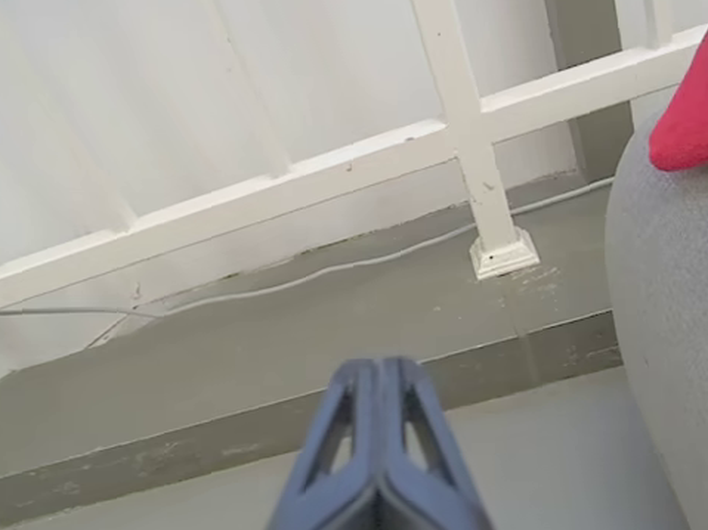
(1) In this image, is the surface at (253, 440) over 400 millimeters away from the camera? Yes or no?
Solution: yes
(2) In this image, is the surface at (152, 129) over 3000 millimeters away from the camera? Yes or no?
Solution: no
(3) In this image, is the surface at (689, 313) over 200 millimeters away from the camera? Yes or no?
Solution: yes
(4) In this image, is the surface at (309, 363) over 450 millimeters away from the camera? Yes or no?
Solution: yes
